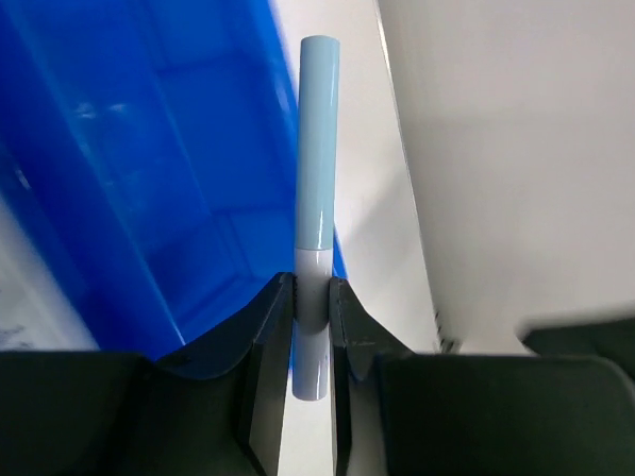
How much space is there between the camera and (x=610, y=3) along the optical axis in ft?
1.234

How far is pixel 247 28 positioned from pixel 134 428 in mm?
188

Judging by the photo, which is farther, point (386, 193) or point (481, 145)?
point (481, 145)

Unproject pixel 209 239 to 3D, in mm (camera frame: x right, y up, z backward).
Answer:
(-66, -1, -254)

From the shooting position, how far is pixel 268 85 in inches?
7.69

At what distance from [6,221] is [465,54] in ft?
1.494

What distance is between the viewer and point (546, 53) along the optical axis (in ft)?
1.381

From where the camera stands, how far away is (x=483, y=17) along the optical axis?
0.433 metres

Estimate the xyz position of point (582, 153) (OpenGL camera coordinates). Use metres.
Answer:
(0.292, 0.093, -0.450)

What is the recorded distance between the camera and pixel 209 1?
19.0 cm

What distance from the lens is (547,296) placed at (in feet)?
1.850

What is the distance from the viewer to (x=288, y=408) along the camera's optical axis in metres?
0.326

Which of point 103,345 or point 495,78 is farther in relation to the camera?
point 495,78

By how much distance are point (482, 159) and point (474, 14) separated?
0.537 ft

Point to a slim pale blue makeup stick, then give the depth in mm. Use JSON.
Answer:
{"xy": [317, 138], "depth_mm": 135}

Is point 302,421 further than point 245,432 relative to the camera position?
Yes

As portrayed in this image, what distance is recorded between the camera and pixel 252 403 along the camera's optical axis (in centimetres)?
7.0

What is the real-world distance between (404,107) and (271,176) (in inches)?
14.12

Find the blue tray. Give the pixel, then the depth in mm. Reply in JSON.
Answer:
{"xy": [145, 191], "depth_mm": 218}
